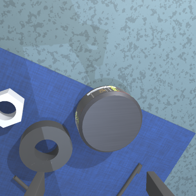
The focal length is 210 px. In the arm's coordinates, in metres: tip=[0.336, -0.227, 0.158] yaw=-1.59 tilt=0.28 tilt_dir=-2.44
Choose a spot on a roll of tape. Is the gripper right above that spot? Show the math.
Roll of tape: at (45, 159)
Going straight down, the gripper lands at: (69, 108)
Offset right in the picture ≈ -0.036 m
Offset up in the picture ≈ -0.065 m
Picture right, in the arm's axes = (cos(yaw), sin(yaw)) = (cos(-1.59), sin(-1.59)) = (-0.019, -1.000)
Picture up, in the arm's axes = (-sin(yaw), cos(yaw)) = (1.000, -0.019)
Move = offset right · picture right + offset up · picture up = -0.036 · (-0.019, -1.000) + (-0.065) · (1.000, -0.019) = (-0.064, 0.037) m
New position = tip + move = (0.336, -0.227) + (-0.064, 0.037) = (0.272, -0.190) m
Distance to move = √((-0.064)² + 0.037²) = 0.074 m
Lined up (within 0.02 m)? 0.074 ≥ 0.02, so no
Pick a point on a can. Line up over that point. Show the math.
Can: at (108, 119)
Going straight down, the gripper lands at: (69, 108)
Offset right in the picture ≈ 0.044 m
Offset up in the picture ≈ -0.003 m
Picture right, in the arm's axes = (cos(yaw), sin(yaw)) = (cos(-1.59), sin(-1.59)) = (-0.019, -1.000)
Picture up, in the arm's axes = (-sin(yaw), cos(yaw)) = (1.000, -0.019)
Move = offset right · picture right + offset up · picture up = 0.044 · (-0.019, -1.000) + (-0.003) · (1.000, -0.019) = (-0.004, -0.044) m
New position = tip + move = (0.336, -0.227) + (-0.004, -0.044) = (0.332, -0.271) m
Distance to move = √((-0.004)² + (-0.044)²) = 0.044 m
Already lined up (within 0.02 m)? 0.044 ≥ 0.02, so no
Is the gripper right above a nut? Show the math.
Nut: at (2, 116)
Going straight down, the gripper lands at: (69, 108)
Offset right in the picture ≈ -0.084 m
Offset up in the picture ≈ 0.000 m
Picture right, in the arm's axes = (cos(yaw), sin(yaw)) = (cos(-1.59), sin(-1.59)) = (-0.019, -1.000)
Picture up, in the arm's axes = (-sin(yaw), cos(yaw)) = (1.000, -0.019)
Move = offset right · picture right + offset up · picture up = -0.084 · (-0.019, -1.000) + 0.000 · (1.000, -0.019) = (0.002, 0.084) m
New position = tip + move = (0.336, -0.227) + (0.002, 0.084) = (0.338, -0.143) m
Distance to move = √(0.002² + 0.084²) = 0.084 m
Lined up (within 0.02 m)? 0.084 ≥ 0.02, so no
